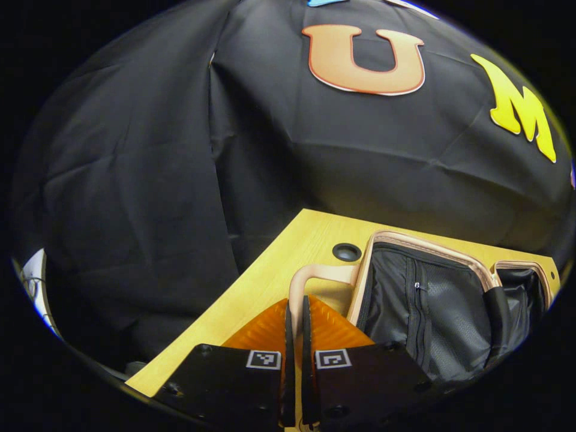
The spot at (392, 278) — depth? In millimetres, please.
About 190 mm from the camera.
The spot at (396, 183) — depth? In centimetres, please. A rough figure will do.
It's about 34 cm away.
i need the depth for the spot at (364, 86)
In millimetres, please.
274 mm or so.
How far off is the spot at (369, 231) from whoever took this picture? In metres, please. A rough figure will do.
Depth: 0.37 m.
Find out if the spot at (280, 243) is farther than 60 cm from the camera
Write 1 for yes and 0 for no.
0
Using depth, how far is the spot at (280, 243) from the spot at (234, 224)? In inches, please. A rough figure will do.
11 in
